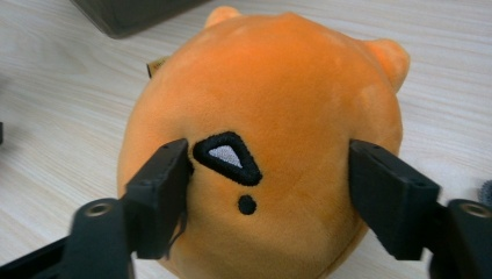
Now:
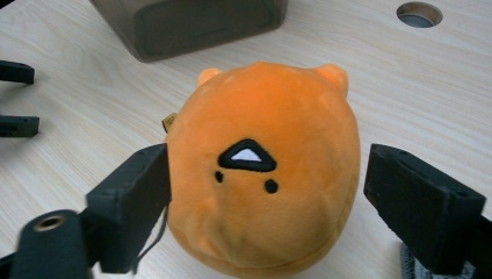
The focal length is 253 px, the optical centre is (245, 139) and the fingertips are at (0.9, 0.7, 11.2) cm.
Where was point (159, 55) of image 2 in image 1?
[135, 26]
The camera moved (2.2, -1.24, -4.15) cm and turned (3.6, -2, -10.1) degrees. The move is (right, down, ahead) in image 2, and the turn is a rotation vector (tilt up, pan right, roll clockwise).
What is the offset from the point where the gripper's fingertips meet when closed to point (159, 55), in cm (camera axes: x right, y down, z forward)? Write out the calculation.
Match in image 1: (135, 26)
Lens distortion: small
Without the rotation = (135, 26) rotated by (-3.6, 2, 10.1) degrees = (167, 30)
Shift in y = 30 − 55 = -25 px
Pixels from centre = 30 − 139 = -109 px
Depth = (focal length × move down − pixels from centre × move ahead) ÷ shift = (253 × (-1.24) − (-109) × (-4.15)) ÷ (-25) = (-313.72 − 452.35) ÷ (-25) = -766.07 ÷ (-25) = 30.6 cm
Right of the camera = (x − centre x) × depth ÷ focal length = (159 − 245) × 30.6 ÷ 253 = -10.4 cm
Down from the camera = (y − centre y) × depth ÷ focal length = (55 − 139) × 30.6 ÷ 253 = -10.2 cm
From the fingertips = (right, down, depth) − fingertips = (-10.4, -10.2, 30.6) − (0.9, 0.7, 11.2) = (-11.3, -10.9, 19.4) cm
Between the fingers? no
